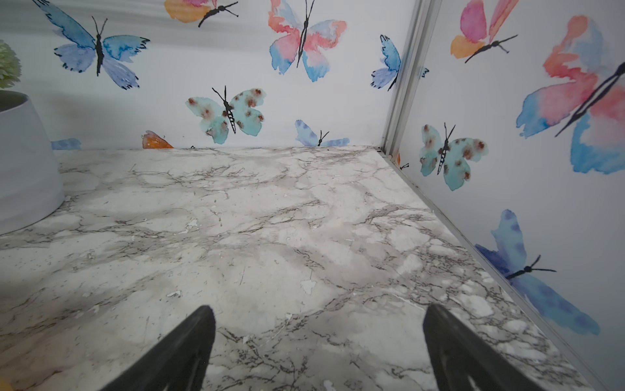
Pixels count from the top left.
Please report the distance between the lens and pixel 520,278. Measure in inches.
11.3 inches
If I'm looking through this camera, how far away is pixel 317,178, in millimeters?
386 millimeters
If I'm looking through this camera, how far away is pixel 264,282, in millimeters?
223 millimeters
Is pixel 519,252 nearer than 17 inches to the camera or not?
yes
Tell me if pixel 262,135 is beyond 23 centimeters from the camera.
yes
